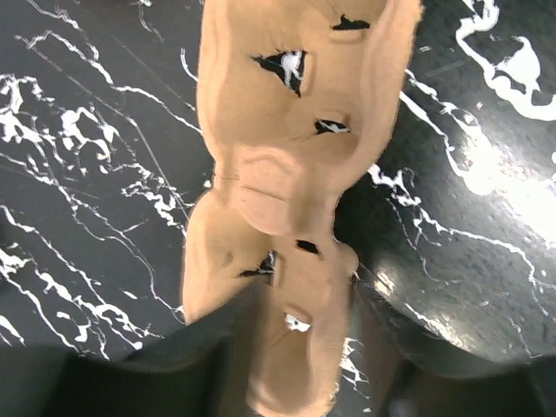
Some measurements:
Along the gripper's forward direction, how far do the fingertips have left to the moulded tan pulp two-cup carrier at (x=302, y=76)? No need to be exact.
11 centimetres in the pointing direction.

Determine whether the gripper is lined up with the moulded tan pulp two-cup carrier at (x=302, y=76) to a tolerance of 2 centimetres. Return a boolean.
false

